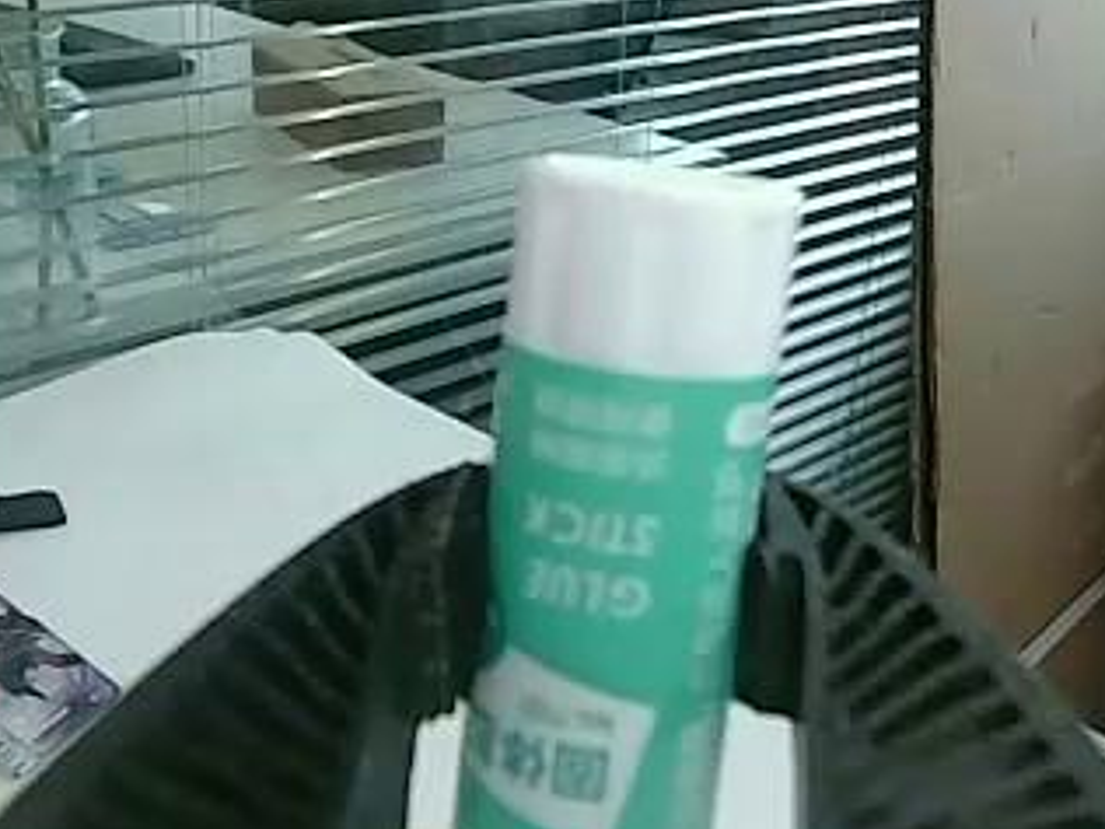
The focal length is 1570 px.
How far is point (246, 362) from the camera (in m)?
0.729
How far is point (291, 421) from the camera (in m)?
0.677
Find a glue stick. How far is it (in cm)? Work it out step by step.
Location: (610, 617)
Edge pixels: (490, 625), (733, 654)
Size in the image = sqrt((733 - 490)**2 + (654 - 625)**2) = 245 px
Physical size ~ 2.0 cm
Distance from the camera = focal length * physical size / size in the image = 1570 * 2.0 / 245 = 12.8 cm
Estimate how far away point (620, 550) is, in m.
0.123
